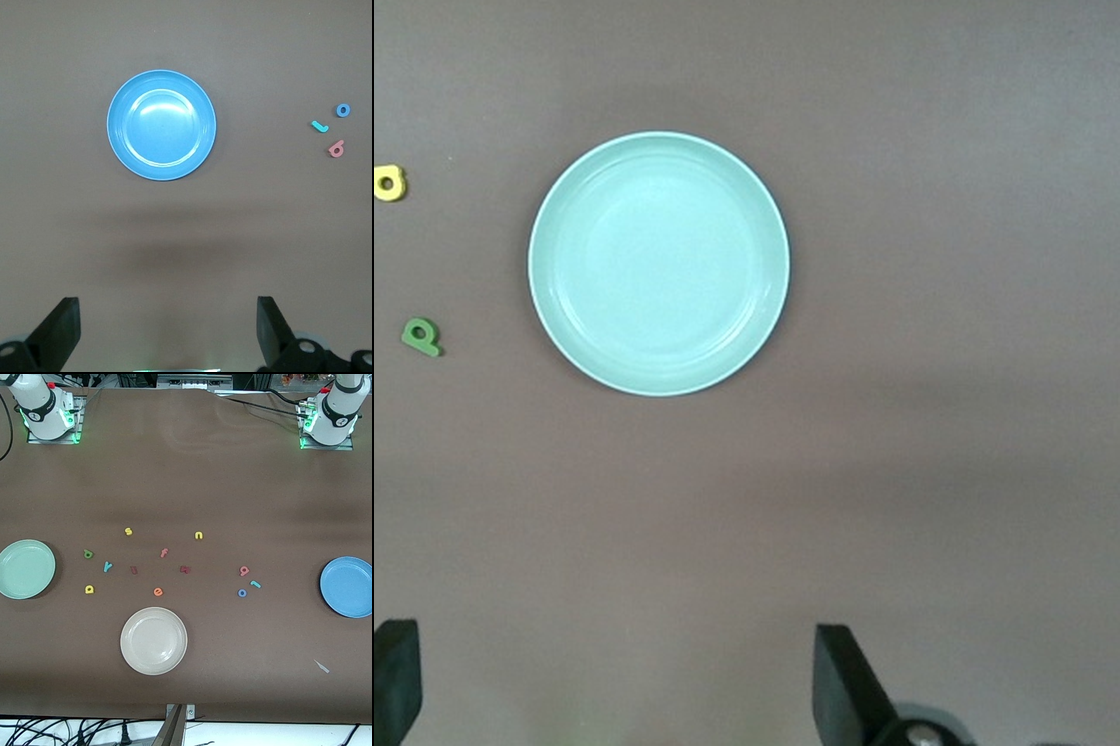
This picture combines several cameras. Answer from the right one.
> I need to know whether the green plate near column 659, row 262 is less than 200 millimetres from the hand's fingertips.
No.
